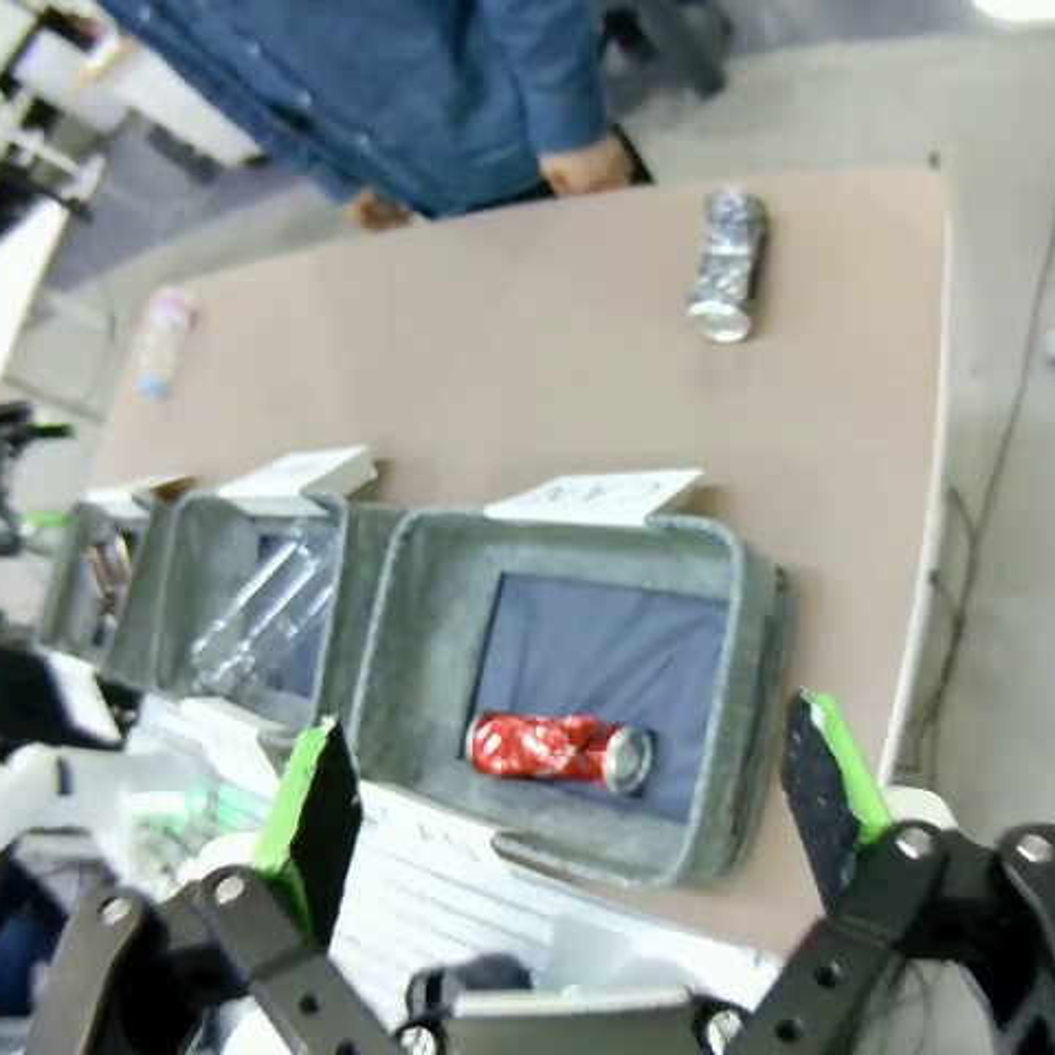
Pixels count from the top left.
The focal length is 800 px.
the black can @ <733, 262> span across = 4.3 centimetres
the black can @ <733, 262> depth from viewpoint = 57.6 centimetres
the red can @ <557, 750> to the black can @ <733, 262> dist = 38.6 centimetres
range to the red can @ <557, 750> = 54.9 centimetres
